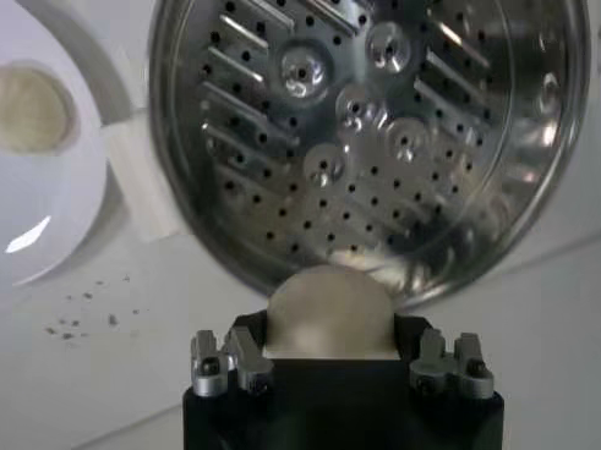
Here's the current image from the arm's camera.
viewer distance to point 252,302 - 52 cm.
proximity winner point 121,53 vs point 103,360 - Point 121,53.
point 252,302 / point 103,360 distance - 20 cm.
